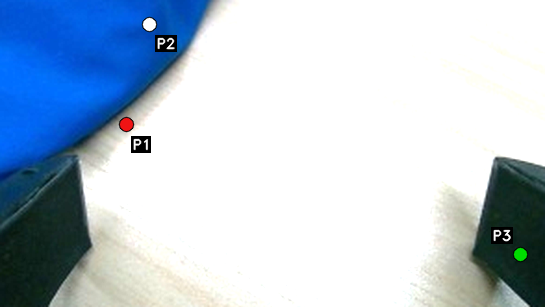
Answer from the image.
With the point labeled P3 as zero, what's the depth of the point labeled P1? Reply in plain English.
Along the optical axis, the point labeled P1 is offset behind the point labeled P3 by 0.028 meters.
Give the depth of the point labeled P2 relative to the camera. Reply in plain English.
The point labeled P2 is at a depth of 0.096 meters.
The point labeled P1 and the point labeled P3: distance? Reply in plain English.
A straight line from the point labeled P1 to the point labeled P3 would be 0.093 meters long.
